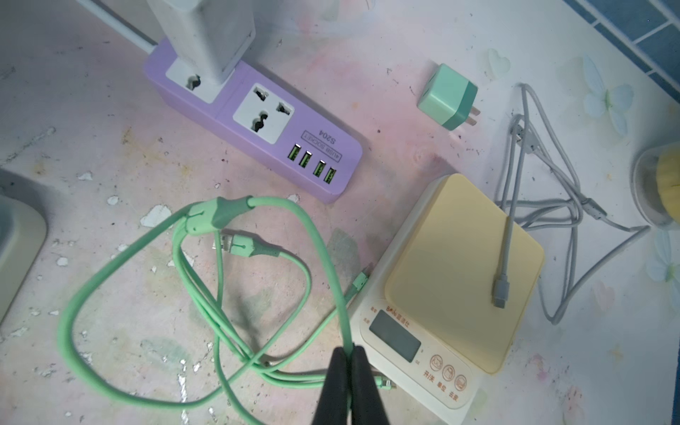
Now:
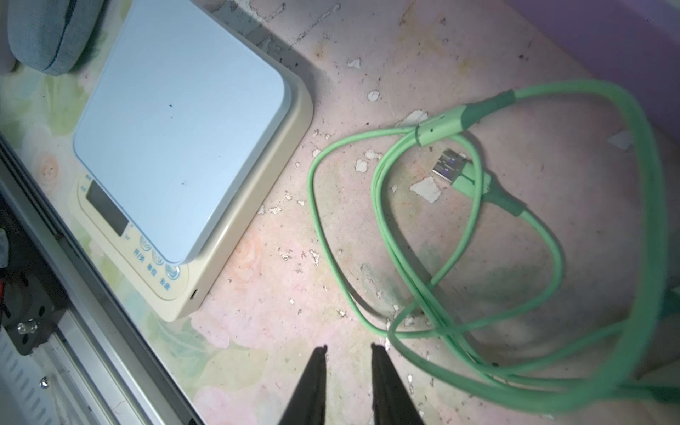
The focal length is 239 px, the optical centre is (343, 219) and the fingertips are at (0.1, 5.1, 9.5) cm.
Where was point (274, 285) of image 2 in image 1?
[39, 409]
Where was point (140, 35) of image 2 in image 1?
out of view
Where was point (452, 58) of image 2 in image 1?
[175, 165]
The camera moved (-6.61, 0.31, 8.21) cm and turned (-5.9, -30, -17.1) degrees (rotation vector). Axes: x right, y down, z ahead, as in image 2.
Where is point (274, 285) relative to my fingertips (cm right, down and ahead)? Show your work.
Match in image 1: (39, 409)
Lens distortion: small
Corrected for the turn = (39, 409) rotated by (5.9, 30, 17.1) degrees = (232, 271)
Disparity in x = 232 - 274 = -42 px
Pixels from centre = 232 - 343 = -111 px
Depth = (focal length * move right - pixels from centre * move ahead) / disparity = (239 * (-6.61) - (-111) * 8.21) / (-42) = (-1579.79 - (-911.31)) / (-42) = -668.48 / (-42) = 15.9 cm
Right of the camera ~ -4.6 cm
Down from the camera ~ 4.1 cm
From the fingertips = (right, down, depth) - fingertips = (-4.6, 4.1, 15.9) - (0.1, 5.1, 9.5) = (-4.7, -1.0, 6.4) cm
Between the fingers? no
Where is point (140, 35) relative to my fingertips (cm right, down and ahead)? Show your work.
Match in image 1: out of view, so can't triangulate
Depth by eye ~ 15.2 cm
Right of the camera ~ -12.9 cm
Down from the camera ~ -10.9 cm
From the fingertips = (right, down, depth) - fingertips = (-12.9, -10.9, 15.2) - (0.1, 5.1, 9.5) = (-13.0, -16.0, 5.7) cm
Between the fingers? no
